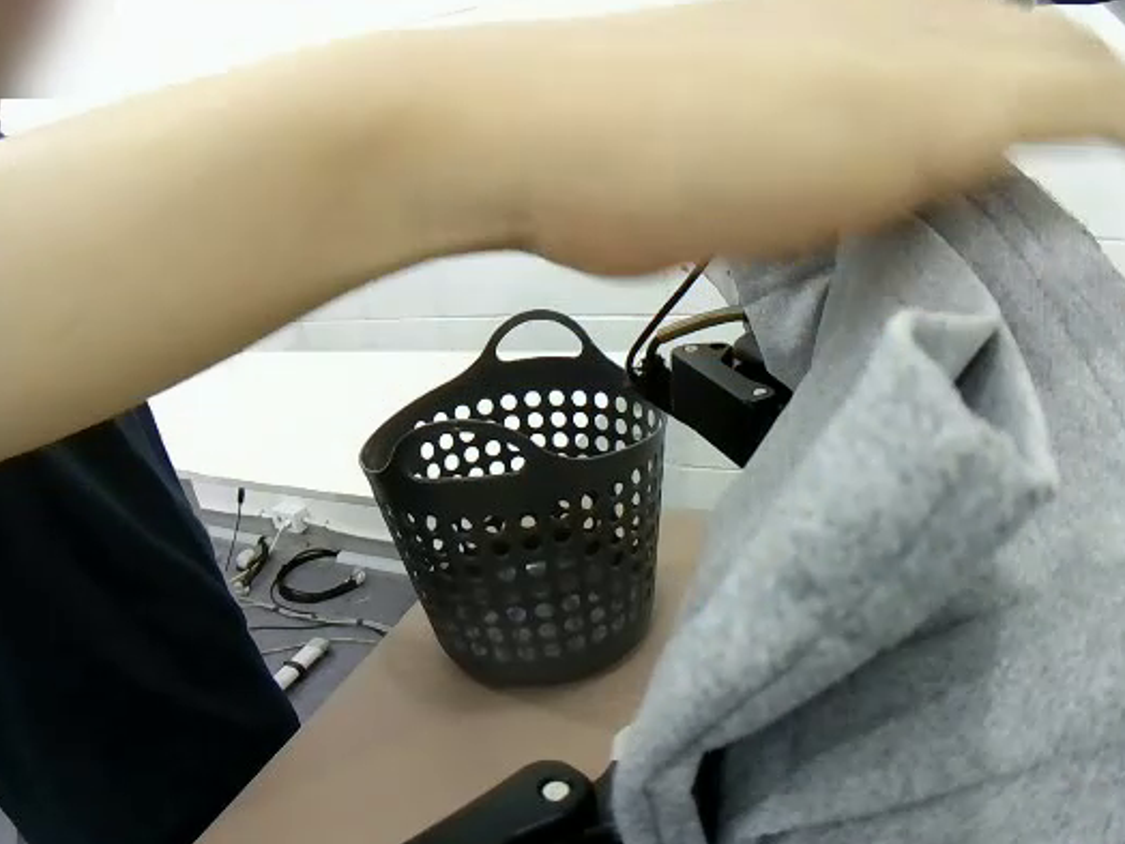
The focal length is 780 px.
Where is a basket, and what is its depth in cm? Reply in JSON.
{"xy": [527, 537], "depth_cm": 52.2}
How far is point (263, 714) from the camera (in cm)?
58.4
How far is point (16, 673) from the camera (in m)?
0.382
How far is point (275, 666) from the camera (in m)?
1.817
